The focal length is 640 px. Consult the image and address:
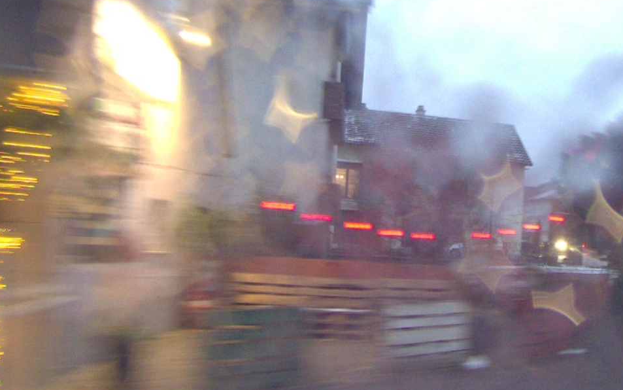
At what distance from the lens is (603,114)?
11382mm

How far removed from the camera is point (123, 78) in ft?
26.8

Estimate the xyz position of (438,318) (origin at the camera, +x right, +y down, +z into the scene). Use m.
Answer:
(1.61, 1.48, 7.87)

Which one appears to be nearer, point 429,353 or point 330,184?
point 429,353

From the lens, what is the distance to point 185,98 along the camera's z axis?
1058 cm

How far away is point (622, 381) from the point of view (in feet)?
23.4

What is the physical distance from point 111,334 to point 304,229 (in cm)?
1196

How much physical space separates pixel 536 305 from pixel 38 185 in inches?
257

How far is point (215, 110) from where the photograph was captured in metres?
12.6

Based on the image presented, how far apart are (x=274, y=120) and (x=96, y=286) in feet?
37.5

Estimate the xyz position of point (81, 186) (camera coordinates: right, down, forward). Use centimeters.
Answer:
(-222, -7, 677)

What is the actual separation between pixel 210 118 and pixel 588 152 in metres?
6.84

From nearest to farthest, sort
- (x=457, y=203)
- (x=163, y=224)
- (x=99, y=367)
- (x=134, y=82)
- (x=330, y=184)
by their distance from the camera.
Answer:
(x=99, y=367), (x=134, y=82), (x=163, y=224), (x=457, y=203), (x=330, y=184)

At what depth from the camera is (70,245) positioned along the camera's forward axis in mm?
6914

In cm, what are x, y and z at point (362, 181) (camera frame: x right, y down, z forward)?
(122, -30, 1507)

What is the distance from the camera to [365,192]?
15261 millimetres

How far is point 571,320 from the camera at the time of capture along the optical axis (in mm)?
9976

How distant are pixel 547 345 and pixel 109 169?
6439mm

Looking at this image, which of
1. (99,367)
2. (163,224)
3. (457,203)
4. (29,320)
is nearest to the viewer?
(29,320)

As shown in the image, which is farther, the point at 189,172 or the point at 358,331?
the point at 189,172

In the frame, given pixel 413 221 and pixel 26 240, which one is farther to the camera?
pixel 413 221

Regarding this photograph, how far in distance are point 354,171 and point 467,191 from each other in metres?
2.86

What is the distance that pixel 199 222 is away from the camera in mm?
10142
